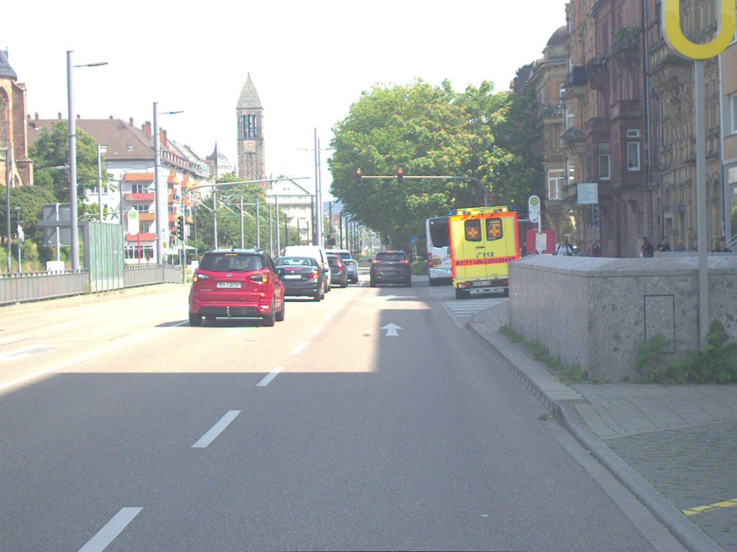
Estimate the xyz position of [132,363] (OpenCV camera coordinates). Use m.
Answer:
(-3.25, 1.20, 21.76)

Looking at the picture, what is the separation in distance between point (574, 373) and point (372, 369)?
3.49 metres

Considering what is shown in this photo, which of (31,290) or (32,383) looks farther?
(31,290)

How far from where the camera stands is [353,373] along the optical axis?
20.3m

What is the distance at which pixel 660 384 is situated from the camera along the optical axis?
16.7 m

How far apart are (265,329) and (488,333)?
4.55 meters

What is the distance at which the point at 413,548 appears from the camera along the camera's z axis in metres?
8.15

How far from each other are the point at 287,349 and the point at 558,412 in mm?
10428

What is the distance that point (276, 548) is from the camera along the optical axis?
8175 millimetres

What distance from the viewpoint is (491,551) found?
815 cm

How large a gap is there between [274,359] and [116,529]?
1397cm

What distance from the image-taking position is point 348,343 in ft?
87.4

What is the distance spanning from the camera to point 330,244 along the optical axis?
59.9m

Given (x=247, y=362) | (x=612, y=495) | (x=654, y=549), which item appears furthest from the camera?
(x=247, y=362)

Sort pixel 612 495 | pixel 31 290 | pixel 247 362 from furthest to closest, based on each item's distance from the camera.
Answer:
1. pixel 31 290
2. pixel 247 362
3. pixel 612 495

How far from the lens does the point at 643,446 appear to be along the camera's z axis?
12.2m

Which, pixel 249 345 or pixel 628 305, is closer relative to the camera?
pixel 628 305

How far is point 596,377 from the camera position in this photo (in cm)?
1714

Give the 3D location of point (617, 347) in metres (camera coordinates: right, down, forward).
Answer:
(2.67, 0.76, 16.89)

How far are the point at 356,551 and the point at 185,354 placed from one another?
1595 cm

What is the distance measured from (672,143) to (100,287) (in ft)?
109

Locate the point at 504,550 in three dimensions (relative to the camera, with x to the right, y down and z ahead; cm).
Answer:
(70, 140, 809)

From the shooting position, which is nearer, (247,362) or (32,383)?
(32,383)
